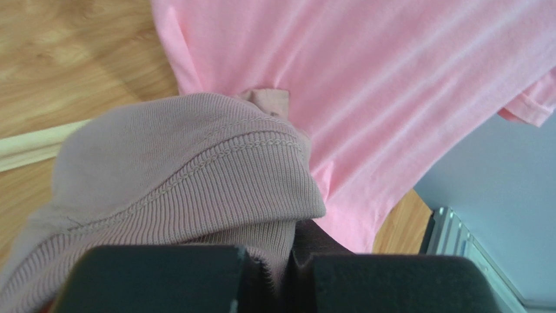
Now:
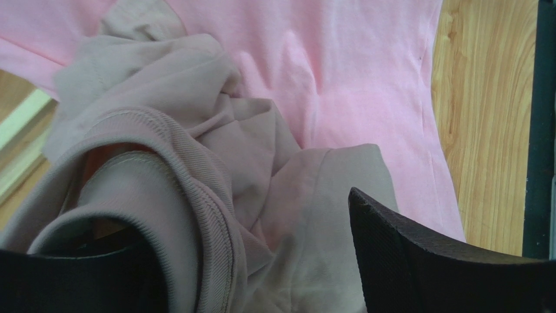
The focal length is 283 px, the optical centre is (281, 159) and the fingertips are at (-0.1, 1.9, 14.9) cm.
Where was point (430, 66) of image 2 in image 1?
[381, 222]
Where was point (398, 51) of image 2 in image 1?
[372, 205]
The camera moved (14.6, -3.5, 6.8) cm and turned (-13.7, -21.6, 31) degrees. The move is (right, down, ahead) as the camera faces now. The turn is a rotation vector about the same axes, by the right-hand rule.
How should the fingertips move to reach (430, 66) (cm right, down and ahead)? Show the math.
Match in image 1: (381, 222)
Lens distortion: small
Corrected for the turn = (381, 222) rotated by (13.7, 21.6, -31) degrees = (527, 54)
Disparity in x = 527 − 430 = 97 px
Pixels from centre = 527 − 281 = 246 px
Depth = (focal length × move right − pixels from centre × move ahead) ÷ disparity = (283 × 14.6 − 246 × 6.8) ÷ 97 = (4131.8 − 1672.8) ÷ 97 = 2459 ÷ 97 = 25.4 cm
Right of the camera = (x − centre x) × depth ÷ focal length = (430 − 281) × 25.4 ÷ 283 = 13.4 cm
Down from the camera = (y − centre y) × depth ÷ focal length = (66 − 159) × 25.4 ÷ 283 = -8.3 cm
Offset = (right, down, depth) − fingertips = (13.4, -8.3, 25.4) − (-0.1, 1.9, 14.9) = (13.5, -10.2, 10.5) cm
Between the fingers? no
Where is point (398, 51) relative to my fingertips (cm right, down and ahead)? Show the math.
Match in image 1: (372, 205)
Lens distortion: small
Corrected for the turn = (372, 205) rotated by (13.7, 21.6, -31) degrees = (505, 42)
Disparity in x = 505 − 398 = 107 px
Pixels from centre = 505 − 281 = 224 px
Depth = (focal length × move right − pixels from centre × move ahead) ÷ disparity = (283 × 14.6 − 224 × 6.8) ÷ 107 = (4131.8 − 1523.2) ÷ 107 = 2608.6 ÷ 107 = 24.4 cm
Right of the camera = (x − centre x) × depth ÷ focal length = (398 − 281) × 24.4 ÷ 283 = 10.1 cm
Down from the camera = (y − centre y) × depth ÷ focal length = (51 − 159) × 24.4 ÷ 283 = -9.3 cm
Offset = (right, down, depth) − fingertips = (10.1, -9.3, 24.4) − (-0.1, 1.9, 14.9) = (10.2, -11.2, 9.5) cm
Between the fingers? no
